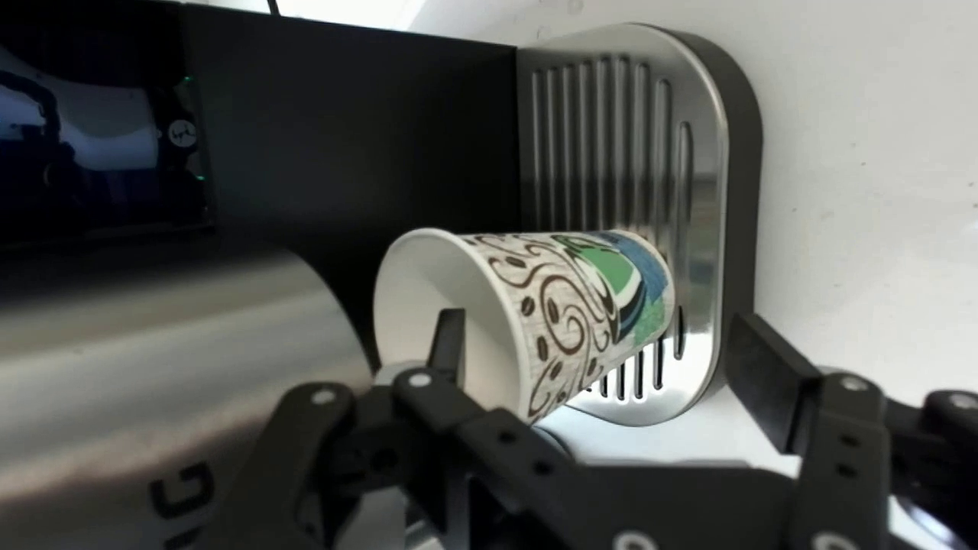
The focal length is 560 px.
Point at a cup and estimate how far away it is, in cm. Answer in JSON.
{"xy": [565, 305], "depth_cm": 19.6}
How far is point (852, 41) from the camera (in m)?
0.224
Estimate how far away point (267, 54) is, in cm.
21.4
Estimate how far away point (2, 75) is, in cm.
16.7
